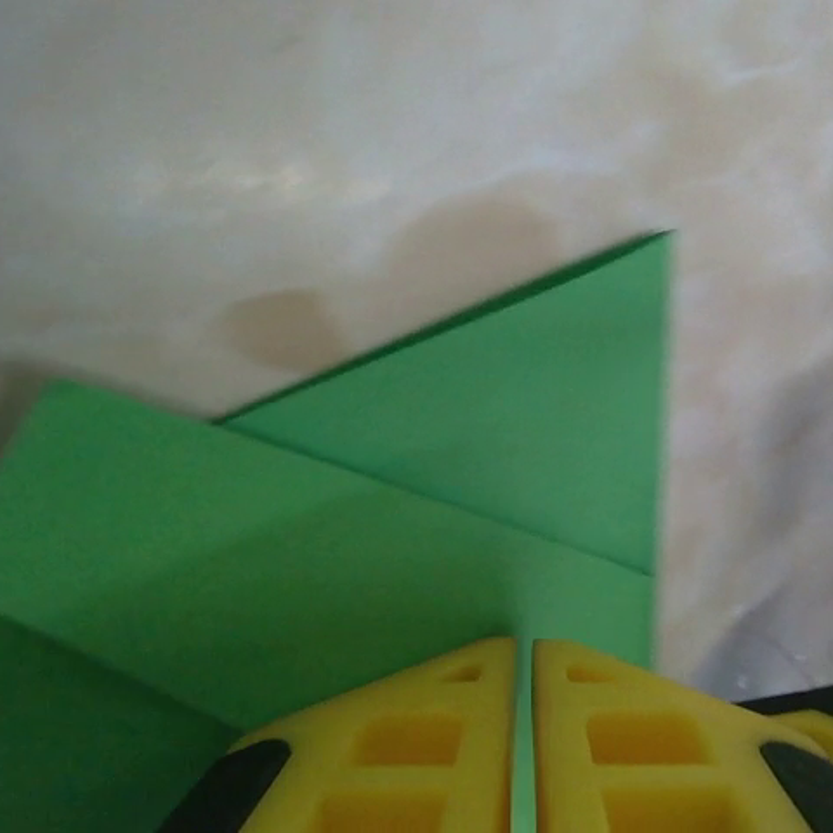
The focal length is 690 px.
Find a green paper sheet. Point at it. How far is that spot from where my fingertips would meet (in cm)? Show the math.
Where the fingertips would meet: at (525, 671), depth ≈ 9.4 cm
Green paper sheet: at (250, 580), depth ≈ 6.2 cm
Ahead = object depth − fingertip depth = 6.2 − 9.4 = -3.2 cm
Right of the fingertips ≈ -2.5 cm
Down from the fingertips ≈ -2.0 cm
Distance = √(ahead² + right² + down²) = √((-3.2)² + (-2.5)² + (-2.0)²) = 4.5 cm
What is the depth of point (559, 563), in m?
0.098
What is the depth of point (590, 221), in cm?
8.2
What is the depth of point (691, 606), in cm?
14.5
